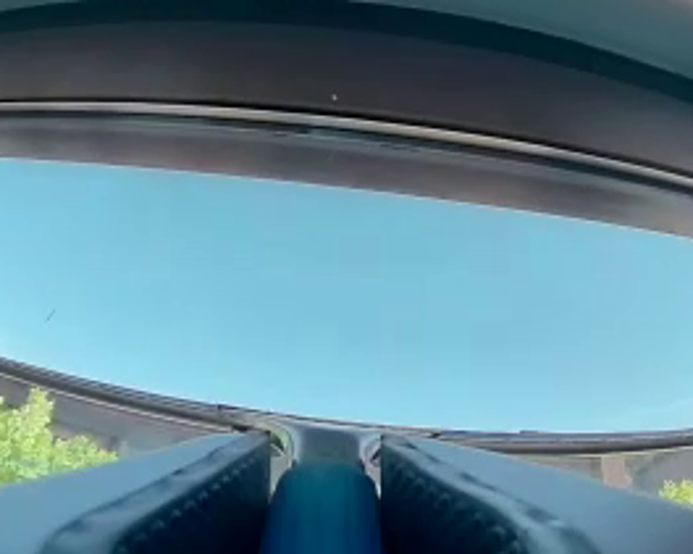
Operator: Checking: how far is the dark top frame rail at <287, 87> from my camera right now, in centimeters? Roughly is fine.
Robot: 28 centimeters
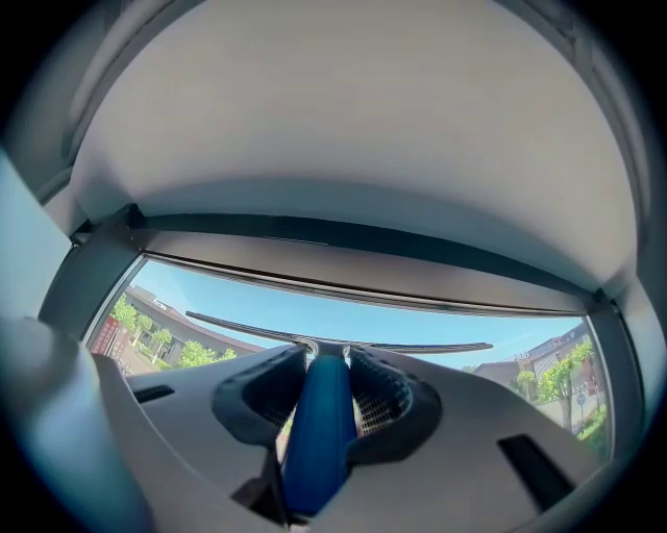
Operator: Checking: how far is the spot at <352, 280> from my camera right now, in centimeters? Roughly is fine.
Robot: 21 centimeters
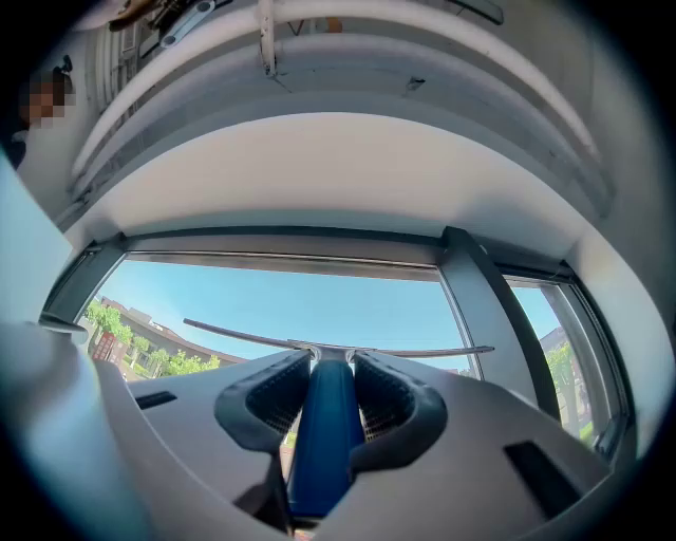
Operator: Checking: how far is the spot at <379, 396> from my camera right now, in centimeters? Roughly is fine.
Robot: 7 centimeters
